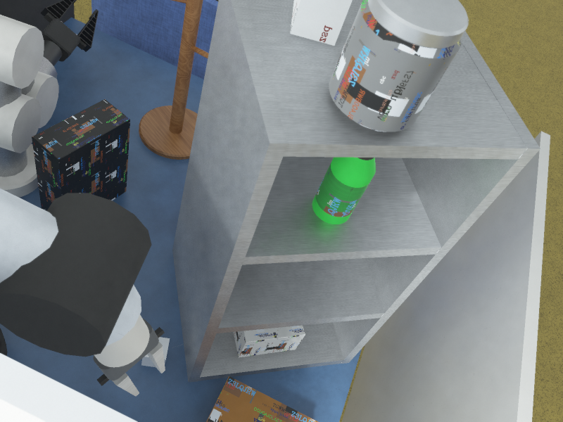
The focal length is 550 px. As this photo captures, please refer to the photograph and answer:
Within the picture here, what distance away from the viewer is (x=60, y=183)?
2.850 feet

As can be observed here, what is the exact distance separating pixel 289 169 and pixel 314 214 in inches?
2.82

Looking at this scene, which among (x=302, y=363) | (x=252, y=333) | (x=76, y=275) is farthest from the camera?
(x=302, y=363)

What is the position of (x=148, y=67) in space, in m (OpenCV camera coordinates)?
(-0.311, -0.336, 1.286)

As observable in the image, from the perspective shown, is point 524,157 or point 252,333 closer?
point 524,157

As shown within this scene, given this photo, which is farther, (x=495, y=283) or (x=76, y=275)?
(x=495, y=283)

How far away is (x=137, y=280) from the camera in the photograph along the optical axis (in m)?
0.952

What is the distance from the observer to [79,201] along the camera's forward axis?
0.531 m

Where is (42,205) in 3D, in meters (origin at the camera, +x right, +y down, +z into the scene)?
(-0.418, -0.010, 0.965)

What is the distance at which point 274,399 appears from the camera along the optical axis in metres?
0.853

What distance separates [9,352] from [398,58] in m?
0.720

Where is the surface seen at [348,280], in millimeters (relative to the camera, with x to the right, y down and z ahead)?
(101, 104, 826)

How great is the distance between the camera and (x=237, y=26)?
1.768 feet

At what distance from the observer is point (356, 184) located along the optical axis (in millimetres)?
594

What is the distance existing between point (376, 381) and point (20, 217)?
113.6 cm

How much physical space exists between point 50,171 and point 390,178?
1.726 ft

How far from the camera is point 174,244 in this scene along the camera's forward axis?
3.199 feet

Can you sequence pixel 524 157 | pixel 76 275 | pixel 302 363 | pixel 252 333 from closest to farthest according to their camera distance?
1. pixel 76 275
2. pixel 524 157
3. pixel 252 333
4. pixel 302 363

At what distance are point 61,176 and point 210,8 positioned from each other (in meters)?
0.641

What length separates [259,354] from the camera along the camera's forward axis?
90.6cm

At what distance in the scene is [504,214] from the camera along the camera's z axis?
108.5 cm

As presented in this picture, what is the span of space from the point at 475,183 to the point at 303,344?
1.494 feet
